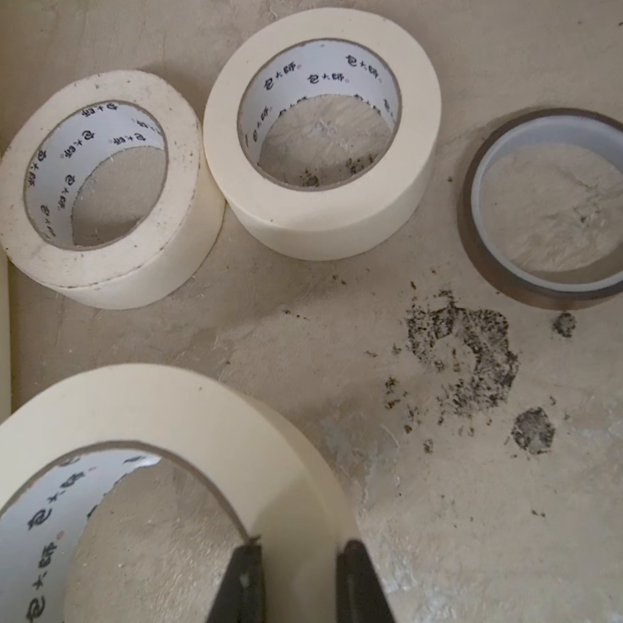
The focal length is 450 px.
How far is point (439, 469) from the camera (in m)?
0.20
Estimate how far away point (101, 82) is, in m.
0.24
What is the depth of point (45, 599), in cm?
13.0
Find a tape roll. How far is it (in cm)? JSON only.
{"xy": [329, 52], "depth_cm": 23.5}
